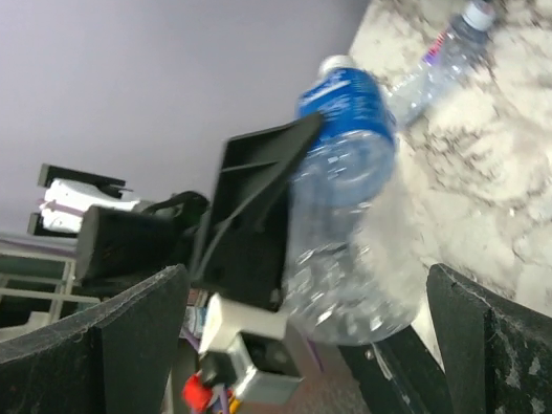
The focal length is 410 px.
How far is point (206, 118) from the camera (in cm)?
77.4
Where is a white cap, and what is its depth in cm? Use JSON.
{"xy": [479, 15], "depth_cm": 43.7}
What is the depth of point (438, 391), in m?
0.431
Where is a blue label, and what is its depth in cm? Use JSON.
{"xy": [348, 96], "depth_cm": 23.4}
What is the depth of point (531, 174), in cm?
38.9
